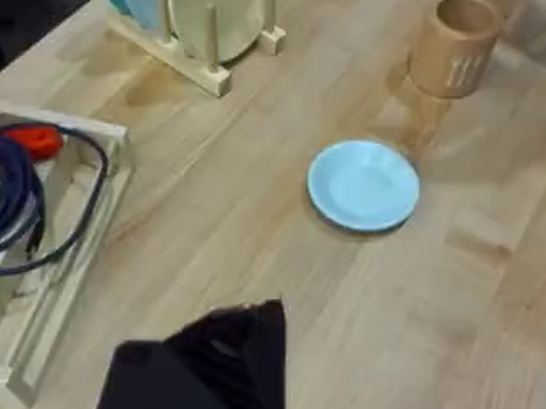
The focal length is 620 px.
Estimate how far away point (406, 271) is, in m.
0.412
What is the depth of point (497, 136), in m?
0.481
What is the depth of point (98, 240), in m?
0.402
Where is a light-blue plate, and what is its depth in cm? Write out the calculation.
Position in the image: (362, 174)
Opposite edges: (308, 185), (418, 185)
Span in pixels = 418 - 308 = 110 px
Actual span ~ 7.8 cm
Distance from the camera = focal length * actual span / span in pixels = 620 * 7.8 / 110 = 44.0 cm
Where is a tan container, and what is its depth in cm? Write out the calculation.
Position in the image: (464, 26)
Opposite edges: (432, 93), (475, 1)
Span in pixels = sqrt((475 - 432)**2 + (93 - 1)**2) = 102 px
Actual span ~ 7.5 cm
Distance from the camera = focal length * actual span / span in pixels = 620 * 7.5 / 102 = 45.6 cm
